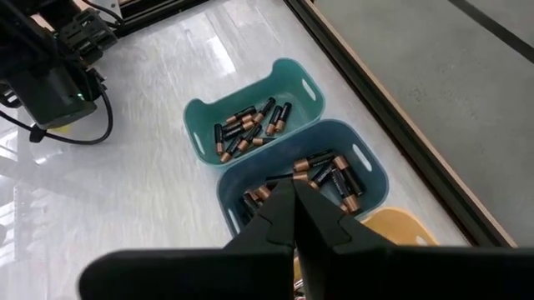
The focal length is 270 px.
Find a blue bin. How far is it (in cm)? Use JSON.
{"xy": [329, 134], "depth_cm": 30.3}
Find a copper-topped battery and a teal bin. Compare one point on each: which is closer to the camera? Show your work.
Copper-topped battery: pixel (319, 158), depth: about 31.8 cm
Teal bin: pixel (289, 86), depth: about 36.1 cm
Depths: 31.8 < 36.1
Closer to the camera: copper-topped battery
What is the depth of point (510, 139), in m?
1.165
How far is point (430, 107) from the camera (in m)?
1.286
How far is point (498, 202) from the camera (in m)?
1.065
